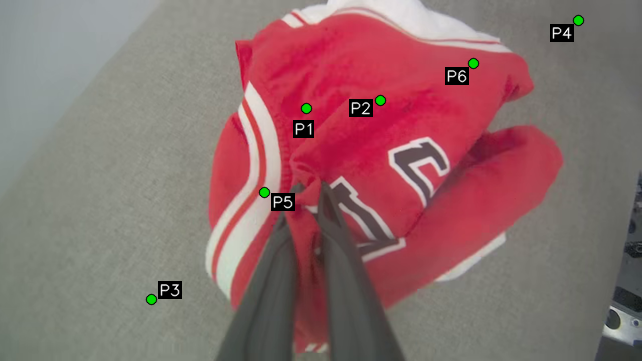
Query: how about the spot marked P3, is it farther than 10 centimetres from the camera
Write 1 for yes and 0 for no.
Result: 1
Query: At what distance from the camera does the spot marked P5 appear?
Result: Somewhere near 11.9 centimetres.
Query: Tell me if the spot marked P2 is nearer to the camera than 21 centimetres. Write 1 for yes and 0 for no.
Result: 1
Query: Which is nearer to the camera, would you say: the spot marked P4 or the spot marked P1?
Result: The spot marked P1 is nearer the lens.
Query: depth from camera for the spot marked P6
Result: Looks like 12.6 centimetres.
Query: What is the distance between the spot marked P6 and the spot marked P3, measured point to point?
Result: That's roughly 24.5 centimetres.
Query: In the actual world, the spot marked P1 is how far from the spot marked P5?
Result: The distance is about 5.0 centimetres.
